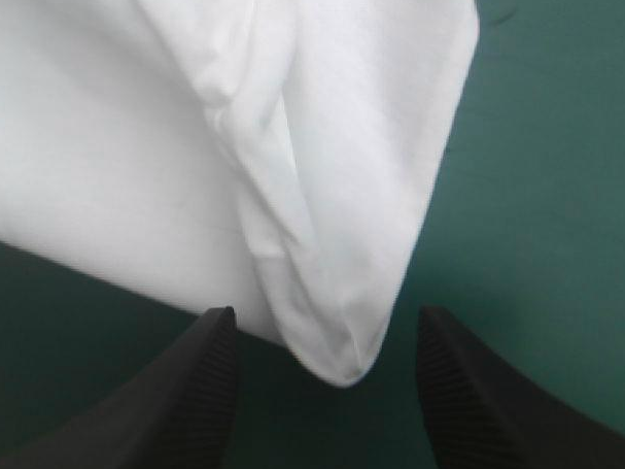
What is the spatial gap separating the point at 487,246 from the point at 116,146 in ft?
0.353

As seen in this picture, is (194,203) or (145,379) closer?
(145,379)

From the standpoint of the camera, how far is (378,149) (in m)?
0.136

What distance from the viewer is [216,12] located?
0.382 ft

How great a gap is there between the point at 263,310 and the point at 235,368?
26 mm

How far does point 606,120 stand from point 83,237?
149 millimetres

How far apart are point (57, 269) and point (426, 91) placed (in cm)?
11.6

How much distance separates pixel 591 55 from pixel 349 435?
0.125 metres

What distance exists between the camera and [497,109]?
140mm

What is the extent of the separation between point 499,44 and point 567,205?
0.048m

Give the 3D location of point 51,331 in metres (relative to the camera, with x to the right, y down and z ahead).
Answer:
(-0.075, 0.028, 0.151)

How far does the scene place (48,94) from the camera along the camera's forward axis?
14.4 centimetres

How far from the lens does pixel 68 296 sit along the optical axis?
0.150m

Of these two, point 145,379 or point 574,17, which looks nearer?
point 145,379

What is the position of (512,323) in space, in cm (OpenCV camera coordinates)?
(5.6, 2.5, 14.3)

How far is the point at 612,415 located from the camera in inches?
5.65

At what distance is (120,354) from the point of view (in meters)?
0.150

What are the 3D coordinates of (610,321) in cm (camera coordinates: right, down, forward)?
(8.2, 2.4, 14.2)

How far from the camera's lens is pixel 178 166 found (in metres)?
0.143

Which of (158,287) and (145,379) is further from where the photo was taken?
(158,287)

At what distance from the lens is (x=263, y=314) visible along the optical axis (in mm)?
145
